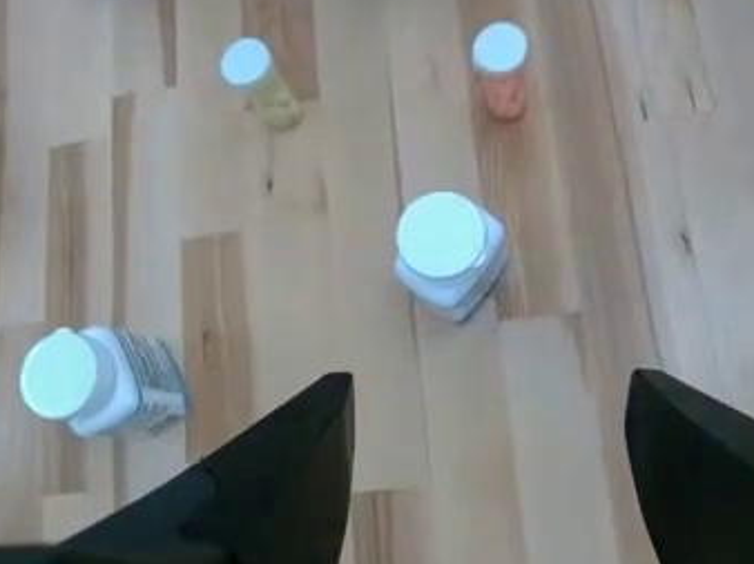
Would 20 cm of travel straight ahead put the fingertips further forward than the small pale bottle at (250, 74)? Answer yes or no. No
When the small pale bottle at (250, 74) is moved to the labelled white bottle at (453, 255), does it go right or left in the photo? right
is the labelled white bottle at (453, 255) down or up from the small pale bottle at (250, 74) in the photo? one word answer down
